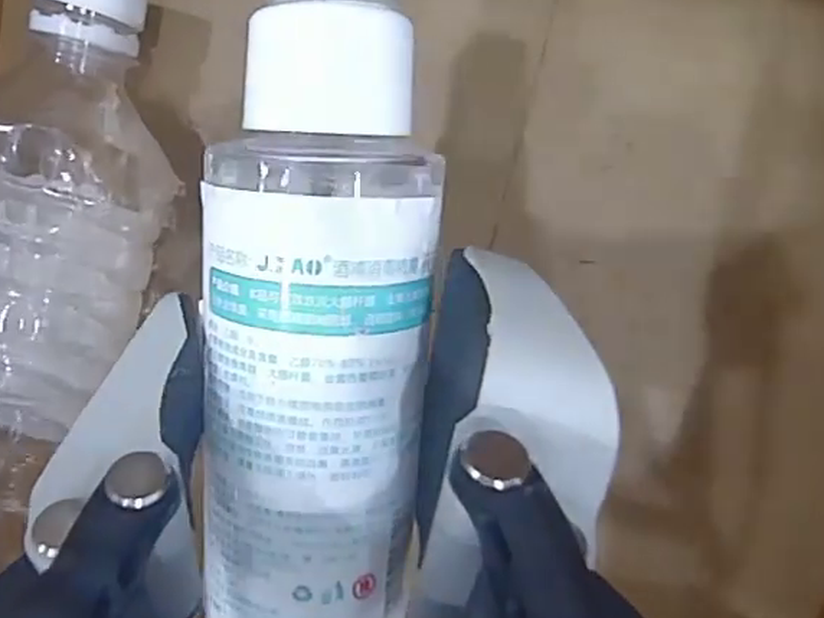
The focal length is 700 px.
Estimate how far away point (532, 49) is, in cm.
18.5
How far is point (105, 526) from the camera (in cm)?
7.9
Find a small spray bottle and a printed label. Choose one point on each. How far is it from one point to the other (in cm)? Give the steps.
Small spray bottle: pixel (320, 209), depth ≈ 9.7 cm
Printed label: pixel (320, 288), depth ≈ 9.9 cm
Gap in the image plane ≈ 1.1 cm
Depth gap = 9.9 - 9.7 = 0.2 cm
Total distance = sqrt(gap in the image plane^2 + depth gap^2) = sqrt(1.1^2 + 0.2^2) = 1.1 cm
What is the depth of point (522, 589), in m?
0.070
